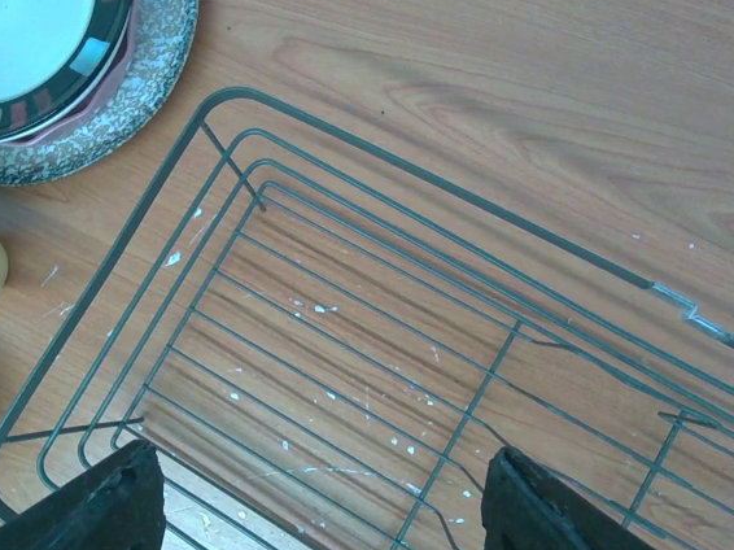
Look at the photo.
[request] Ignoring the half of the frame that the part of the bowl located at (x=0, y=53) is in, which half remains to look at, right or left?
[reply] Right.
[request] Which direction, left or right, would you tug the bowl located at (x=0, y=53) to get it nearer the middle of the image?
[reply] Right.
